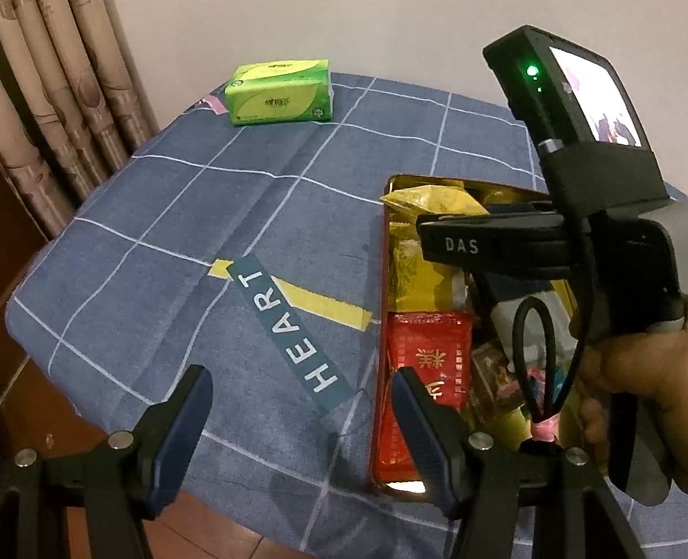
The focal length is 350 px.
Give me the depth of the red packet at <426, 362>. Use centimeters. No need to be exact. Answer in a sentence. The red packet at <426, 362> lies at roughly 20 cm from the camera.
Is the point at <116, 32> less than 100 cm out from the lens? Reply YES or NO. YES
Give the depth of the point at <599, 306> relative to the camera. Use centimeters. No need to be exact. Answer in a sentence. Judging by eye, the point at <599, 306> is 10 cm from the camera.
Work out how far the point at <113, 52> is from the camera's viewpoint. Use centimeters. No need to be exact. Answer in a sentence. The distance between the lens and the point at <113, 52> is 55 cm.
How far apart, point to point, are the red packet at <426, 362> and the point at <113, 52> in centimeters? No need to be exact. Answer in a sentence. The red packet at <426, 362> and the point at <113, 52> sit about 89 cm from each other.
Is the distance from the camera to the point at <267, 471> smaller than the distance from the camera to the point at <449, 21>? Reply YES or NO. YES
